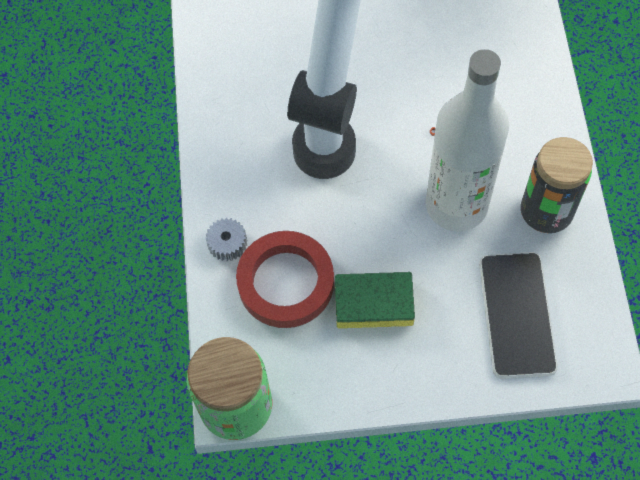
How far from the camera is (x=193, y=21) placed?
1.44 m

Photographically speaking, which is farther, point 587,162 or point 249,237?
point 249,237

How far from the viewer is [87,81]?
8.173 feet

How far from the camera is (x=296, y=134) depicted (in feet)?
4.34

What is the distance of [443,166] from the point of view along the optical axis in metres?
1.18

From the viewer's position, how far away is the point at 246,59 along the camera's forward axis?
1411 mm

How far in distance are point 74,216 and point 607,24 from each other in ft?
4.20

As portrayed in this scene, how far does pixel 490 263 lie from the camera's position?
50.22 inches

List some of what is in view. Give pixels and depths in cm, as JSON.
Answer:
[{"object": "jar", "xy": [556, 184], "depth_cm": 118.9}, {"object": "sponge", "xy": [374, 300], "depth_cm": 124.0}]

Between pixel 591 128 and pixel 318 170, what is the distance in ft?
4.13

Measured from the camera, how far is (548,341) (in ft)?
4.05

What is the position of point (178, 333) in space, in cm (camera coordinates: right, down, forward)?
(-28.9, 19.1, 223.4)

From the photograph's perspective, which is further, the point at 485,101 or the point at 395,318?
the point at 395,318

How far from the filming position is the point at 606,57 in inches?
97.75

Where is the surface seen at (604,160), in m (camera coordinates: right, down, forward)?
(0.617, -0.172, 2.374)

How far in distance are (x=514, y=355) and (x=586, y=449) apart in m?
0.97

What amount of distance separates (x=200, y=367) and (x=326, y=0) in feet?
1.33

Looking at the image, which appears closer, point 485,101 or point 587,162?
point 485,101
